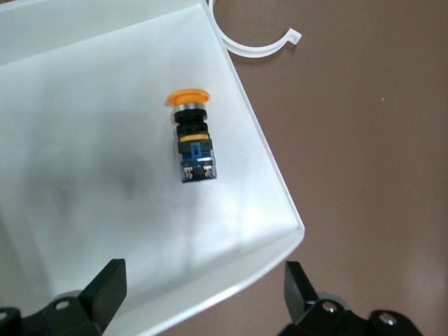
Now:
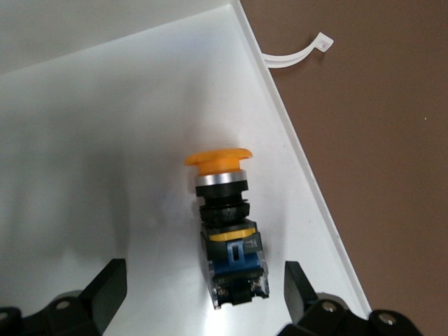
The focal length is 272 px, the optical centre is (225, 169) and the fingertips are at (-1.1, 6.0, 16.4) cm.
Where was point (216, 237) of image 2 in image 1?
[183, 138]
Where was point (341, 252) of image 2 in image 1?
[274, 165]
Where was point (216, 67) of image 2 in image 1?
[191, 45]
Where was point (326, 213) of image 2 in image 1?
[264, 141]
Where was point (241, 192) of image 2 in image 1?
[200, 116]
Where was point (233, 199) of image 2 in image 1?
[195, 120]
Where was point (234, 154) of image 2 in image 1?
[197, 92]
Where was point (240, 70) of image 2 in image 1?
[207, 47]
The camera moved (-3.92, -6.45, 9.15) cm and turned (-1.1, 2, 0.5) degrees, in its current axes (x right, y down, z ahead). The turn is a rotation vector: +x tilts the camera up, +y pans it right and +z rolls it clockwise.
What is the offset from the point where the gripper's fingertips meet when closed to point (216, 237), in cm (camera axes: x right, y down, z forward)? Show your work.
Match in image 1: (183, 138)
Lens distortion: small
Without the rotation = (183, 138) rotated by (1.1, -2, -0.5) degrees = (173, 133)
Disparity in y = 133 − 237 = -104 px
Pixels from centre = 133 − 169 = -36 px
Depth = (focal length × move down − pixels from centre × move ahead) ÷ disparity = (272 × (-6.45) − (-36) × 9.15) ÷ (-104) = (-1754.4 − (-329.4)) ÷ (-104) = -1425 ÷ (-104) = 13.7 cm
Right of the camera = (x − centre x) × depth ÷ focal length = (216 − 225) × 13.7 ÷ 272 = -0.5 cm
Down from the camera = (y − centre y) × depth ÷ focal length = (237 − 169) × 13.7 ÷ 272 = 3.4 cm
Offset = (right, down, depth) − fingertips = (-0.5, 3.4, 13.7) − (-1.1, 6.0, 16.4) = (0.6, -2.6, -2.7) cm
Is that point where the fingertips would close? no
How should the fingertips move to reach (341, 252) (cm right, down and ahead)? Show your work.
Match in image 1: (274, 165)
Lens distortion: small
Without the rotation = (274, 165) rotated by (1.1, -2, -0.5) degrees = (264, 159)
Disparity in y = 159 − 252 = -93 px
Pixels from centre = 159 − 169 = -10 px
Depth = (focal length × move down − pixels from centre × move ahead) ÷ disparity = (272 × (-6.45) − (-10) × 9.15) ÷ (-93) = (-1754.4 − (-91.5)) ÷ (-93) = -1662.9 ÷ (-93) = 17.9 cm
Right of the camera = (x − centre x) × depth ÷ focal length = (341 − 225) × 17.9 ÷ 272 = 7.6 cm
Down from the camera = (y − centre y) × depth ÷ focal length = (252 − 169) × 17.9 ÷ 272 = 5.5 cm
Offset = (right, down, depth) − fingertips = (7.6, 5.5, 17.9) − (-1.1, 6.0, 16.4) = (8.7, -0.5, 1.5) cm
Is that point where the fingertips would close? no
